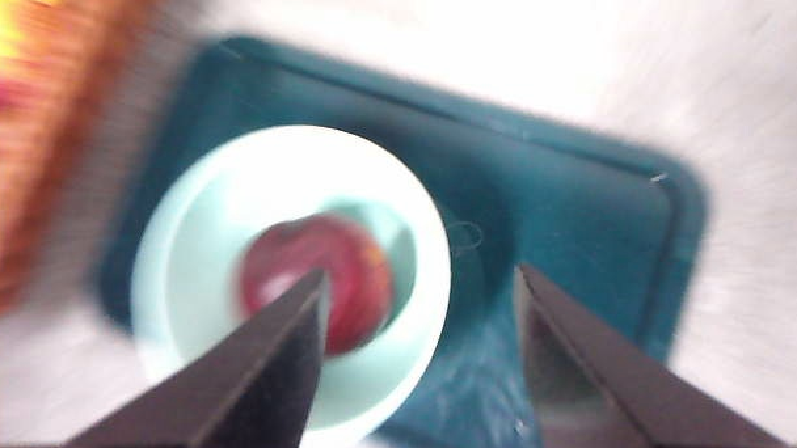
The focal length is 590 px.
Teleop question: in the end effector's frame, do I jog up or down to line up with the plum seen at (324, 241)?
Down

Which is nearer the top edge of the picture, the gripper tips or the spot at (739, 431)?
The gripper tips

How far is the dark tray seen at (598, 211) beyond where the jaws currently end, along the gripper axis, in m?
0.129m

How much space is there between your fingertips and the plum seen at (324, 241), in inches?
4.4in

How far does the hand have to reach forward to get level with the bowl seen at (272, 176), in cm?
13.4cm

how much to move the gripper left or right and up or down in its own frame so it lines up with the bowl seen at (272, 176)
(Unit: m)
0.065m to the left and 0.035m down

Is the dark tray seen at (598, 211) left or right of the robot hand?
Right

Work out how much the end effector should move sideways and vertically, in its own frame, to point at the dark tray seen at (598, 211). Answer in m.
0.079m to the right and 0.050m down

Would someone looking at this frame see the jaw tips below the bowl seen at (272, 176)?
Yes

